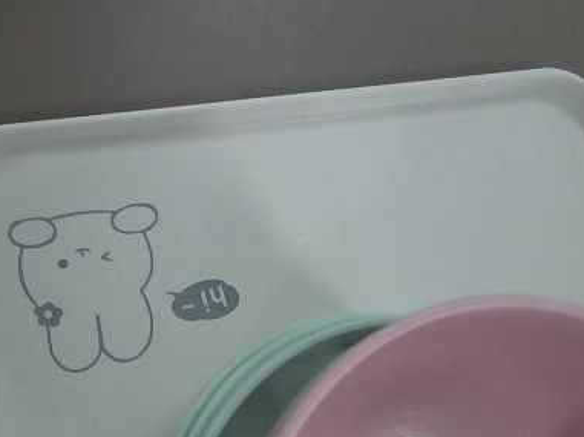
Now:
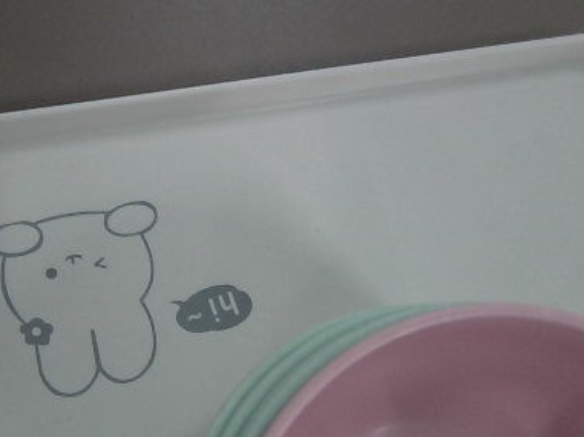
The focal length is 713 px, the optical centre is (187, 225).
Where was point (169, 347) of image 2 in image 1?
[164, 332]
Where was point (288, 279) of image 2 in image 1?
[272, 277]
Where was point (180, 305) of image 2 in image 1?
[175, 296]
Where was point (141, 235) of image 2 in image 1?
[143, 233]
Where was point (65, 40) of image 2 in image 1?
[81, 58]
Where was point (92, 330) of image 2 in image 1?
[97, 315]
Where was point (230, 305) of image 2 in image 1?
[220, 298]
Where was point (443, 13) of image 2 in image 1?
[420, 43]
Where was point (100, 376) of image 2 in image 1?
[103, 355]
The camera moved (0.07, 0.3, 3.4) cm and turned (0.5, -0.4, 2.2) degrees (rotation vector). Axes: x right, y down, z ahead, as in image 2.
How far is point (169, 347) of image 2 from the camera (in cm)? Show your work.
Match in image 1: (164, 332)
Lens distortion: small
Without the rotation = (164, 332) rotated by (-0.5, 0.4, -2.2) degrees = (173, 339)
Shift in y = 339 - 347 = -8 px, too small to triangulate
Depth ≈ 25.4 cm
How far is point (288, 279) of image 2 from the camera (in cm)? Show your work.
Match in image 1: (272, 277)
Lens distortion: small
Without the rotation = (272, 277) rotated by (-0.5, 0.4, -2.2) degrees = (279, 280)
Shift in x = 279 - 288 = -9 px, too small to triangulate
Depth ≈ 26.6 cm
